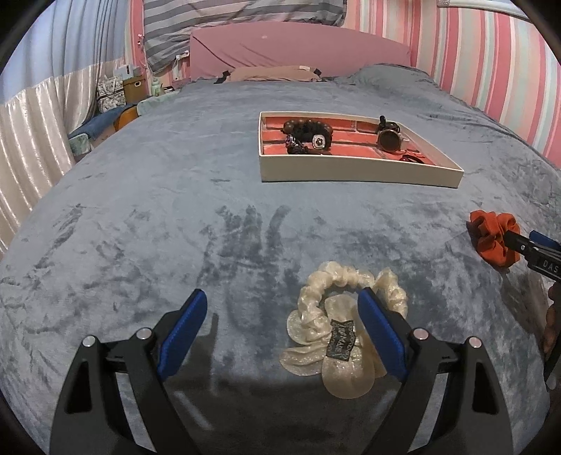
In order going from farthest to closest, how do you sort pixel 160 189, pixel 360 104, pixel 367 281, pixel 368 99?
pixel 368 99
pixel 360 104
pixel 160 189
pixel 367 281

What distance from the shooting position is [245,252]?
17.5cm

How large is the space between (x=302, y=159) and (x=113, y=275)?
0.229 meters

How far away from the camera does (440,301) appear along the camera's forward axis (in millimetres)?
133

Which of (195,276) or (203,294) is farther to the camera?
(195,276)

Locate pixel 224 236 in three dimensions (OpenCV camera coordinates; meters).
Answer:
(-0.051, 0.006, 0.188)

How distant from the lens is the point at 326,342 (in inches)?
4.25

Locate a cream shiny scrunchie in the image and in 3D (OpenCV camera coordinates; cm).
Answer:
(336,315), at (3.5, 5.4, 12.6)

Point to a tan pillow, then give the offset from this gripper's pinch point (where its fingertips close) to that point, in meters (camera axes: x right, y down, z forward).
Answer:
(274,73), offset (-0.054, -1.188, 1.159)

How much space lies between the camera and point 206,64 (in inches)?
52.66

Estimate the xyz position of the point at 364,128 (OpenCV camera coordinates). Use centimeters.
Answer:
(19.1, -23.2, 43.2)

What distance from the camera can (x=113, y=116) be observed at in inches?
45.04

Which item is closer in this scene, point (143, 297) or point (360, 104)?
point (143, 297)

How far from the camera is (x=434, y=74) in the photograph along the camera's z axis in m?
1.101

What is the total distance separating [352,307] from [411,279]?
2.52 inches

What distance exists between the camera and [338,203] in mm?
222

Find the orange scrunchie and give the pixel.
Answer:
[493,238]

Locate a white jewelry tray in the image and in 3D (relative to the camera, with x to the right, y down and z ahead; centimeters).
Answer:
(350, 173), at (8.5, -6.9, 24.9)

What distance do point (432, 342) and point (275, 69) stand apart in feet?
5.892

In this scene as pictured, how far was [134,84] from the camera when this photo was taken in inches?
50.76

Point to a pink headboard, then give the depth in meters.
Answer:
(298, 48), 1.304 meters

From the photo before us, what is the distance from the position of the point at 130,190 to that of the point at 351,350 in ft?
1.023
